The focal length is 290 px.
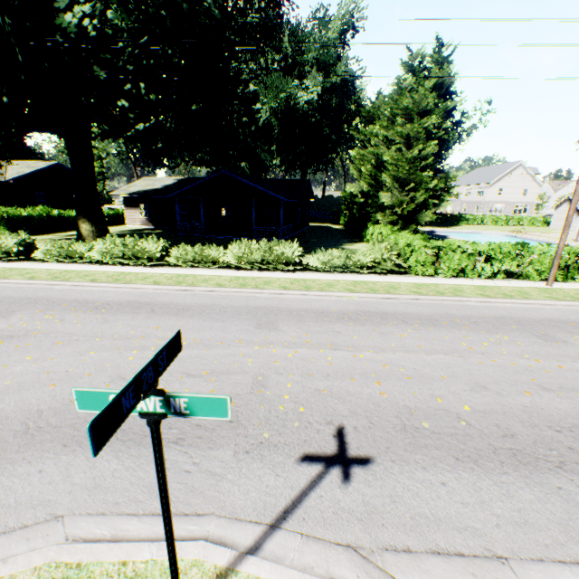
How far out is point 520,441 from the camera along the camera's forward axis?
455cm

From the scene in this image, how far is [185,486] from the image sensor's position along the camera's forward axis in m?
3.72

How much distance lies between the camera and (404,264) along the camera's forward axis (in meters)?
14.5

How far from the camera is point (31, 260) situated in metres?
15.9

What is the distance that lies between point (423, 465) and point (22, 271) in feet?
55.8

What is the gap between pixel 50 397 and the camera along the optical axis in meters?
5.22

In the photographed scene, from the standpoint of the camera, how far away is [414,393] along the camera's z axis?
5633 mm

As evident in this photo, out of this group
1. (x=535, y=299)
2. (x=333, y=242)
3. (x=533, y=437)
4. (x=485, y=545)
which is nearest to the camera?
(x=485, y=545)

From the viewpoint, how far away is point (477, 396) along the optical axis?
558 cm

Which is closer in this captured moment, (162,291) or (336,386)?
(336,386)

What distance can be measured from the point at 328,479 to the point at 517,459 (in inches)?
112

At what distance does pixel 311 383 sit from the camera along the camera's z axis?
5863mm

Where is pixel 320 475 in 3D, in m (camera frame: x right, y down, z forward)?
(0.42, 2.50, 3.89)

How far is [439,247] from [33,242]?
850 inches

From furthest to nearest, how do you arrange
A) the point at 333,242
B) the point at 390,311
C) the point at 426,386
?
1. the point at 333,242
2. the point at 390,311
3. the point at 426,386

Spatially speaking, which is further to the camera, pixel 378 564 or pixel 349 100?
pixel 349 100

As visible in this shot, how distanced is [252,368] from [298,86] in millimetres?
40192

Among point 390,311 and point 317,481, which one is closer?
point 317,481

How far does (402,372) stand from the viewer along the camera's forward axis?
20.7ft

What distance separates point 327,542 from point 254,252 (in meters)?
12.7

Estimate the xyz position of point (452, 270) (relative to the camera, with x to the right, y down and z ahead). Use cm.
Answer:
(787, -94, 1396)

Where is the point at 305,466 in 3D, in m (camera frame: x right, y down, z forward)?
(0.22, 2.45, 4.02)

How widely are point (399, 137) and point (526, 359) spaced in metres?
21.3
